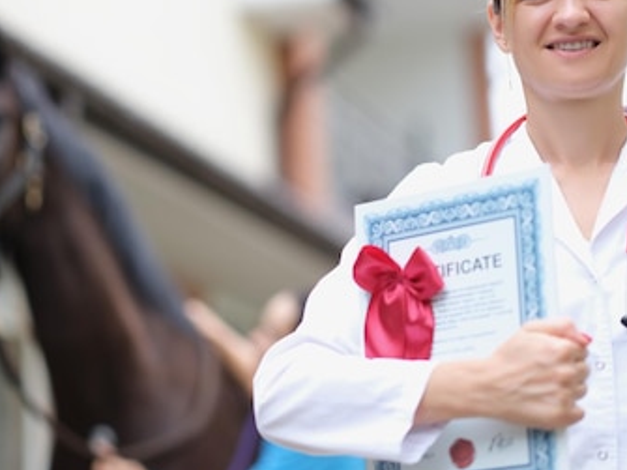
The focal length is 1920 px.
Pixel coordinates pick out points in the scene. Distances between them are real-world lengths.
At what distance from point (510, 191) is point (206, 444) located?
3515 millimetres

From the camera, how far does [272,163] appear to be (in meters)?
13.9

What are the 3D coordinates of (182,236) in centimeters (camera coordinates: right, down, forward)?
(-79, 1, 1162)

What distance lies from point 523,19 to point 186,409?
3.48m

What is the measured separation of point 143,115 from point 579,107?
7.34 meters

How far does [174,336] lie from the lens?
5798 millimetres

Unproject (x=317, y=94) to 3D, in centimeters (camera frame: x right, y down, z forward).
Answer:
(3, -106, 1450)

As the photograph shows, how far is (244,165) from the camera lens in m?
13.2

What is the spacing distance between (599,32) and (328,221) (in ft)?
35.5

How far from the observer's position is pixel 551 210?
2123mm

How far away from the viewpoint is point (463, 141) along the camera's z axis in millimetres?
18887

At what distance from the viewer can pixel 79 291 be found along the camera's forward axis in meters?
5.61

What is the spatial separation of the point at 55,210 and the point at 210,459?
2.92ft

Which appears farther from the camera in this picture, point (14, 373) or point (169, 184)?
point (169, 184)

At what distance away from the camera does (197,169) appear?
396 inches

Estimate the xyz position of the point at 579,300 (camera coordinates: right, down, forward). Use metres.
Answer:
(0.30, 0.07, 2.18)

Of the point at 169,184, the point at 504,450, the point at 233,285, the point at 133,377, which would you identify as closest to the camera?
the point at 504,450

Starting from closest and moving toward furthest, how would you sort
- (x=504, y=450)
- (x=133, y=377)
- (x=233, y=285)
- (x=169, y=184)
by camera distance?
(x=504, y=450) → (x=133, y=377) → (x=169, y=184) → (x=233, y=285)

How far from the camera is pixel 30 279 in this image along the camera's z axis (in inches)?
223

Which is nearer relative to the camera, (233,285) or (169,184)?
(169,184)

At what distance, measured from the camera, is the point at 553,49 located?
224cm

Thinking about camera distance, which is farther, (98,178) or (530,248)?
(98,178)

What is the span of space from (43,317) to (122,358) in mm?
277
